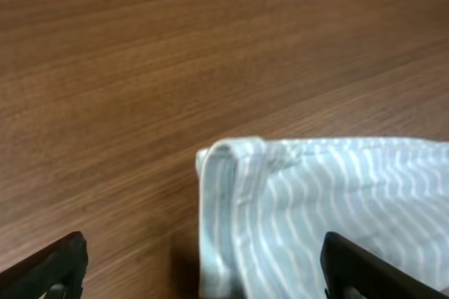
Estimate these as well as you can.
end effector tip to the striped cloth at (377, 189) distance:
15.0 cm
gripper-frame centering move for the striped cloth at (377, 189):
11.9 cm right / 3.4 cm down
